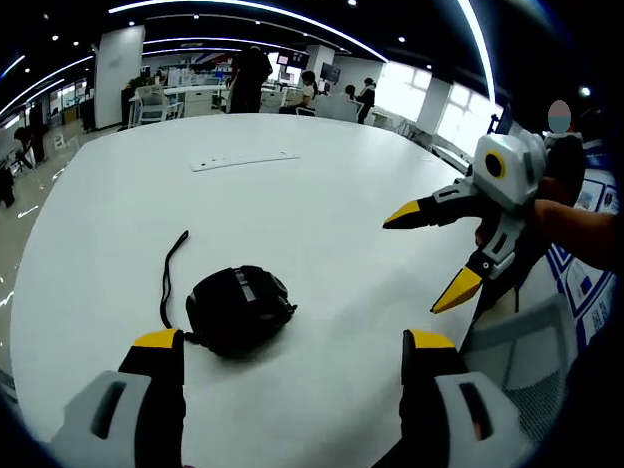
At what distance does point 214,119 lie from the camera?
0.749m

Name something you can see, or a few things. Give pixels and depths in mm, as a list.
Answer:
- tape measure [239,305]: 137 mm

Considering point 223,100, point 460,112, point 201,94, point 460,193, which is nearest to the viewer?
point 460,193

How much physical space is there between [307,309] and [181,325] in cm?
14.2

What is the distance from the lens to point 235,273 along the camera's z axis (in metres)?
0.149

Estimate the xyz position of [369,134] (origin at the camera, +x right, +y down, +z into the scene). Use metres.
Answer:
(0.370, -0.630, 1.201)

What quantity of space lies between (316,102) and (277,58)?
272.0 centimetres

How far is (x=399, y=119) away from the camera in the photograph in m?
4.974

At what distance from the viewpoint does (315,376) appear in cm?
17.3

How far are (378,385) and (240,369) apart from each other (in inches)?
5.66

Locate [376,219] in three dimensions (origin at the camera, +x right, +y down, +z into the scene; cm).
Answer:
(13.2, -3.0, 41.7)

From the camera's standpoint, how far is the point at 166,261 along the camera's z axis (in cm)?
21.7

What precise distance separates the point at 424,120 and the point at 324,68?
9.659 ft

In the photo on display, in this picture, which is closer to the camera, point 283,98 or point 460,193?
point 460,193

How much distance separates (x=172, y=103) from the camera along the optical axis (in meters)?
2.113

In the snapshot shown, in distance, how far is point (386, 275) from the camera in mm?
302

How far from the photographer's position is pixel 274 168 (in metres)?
0.478

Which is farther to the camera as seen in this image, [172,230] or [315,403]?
[172,230]
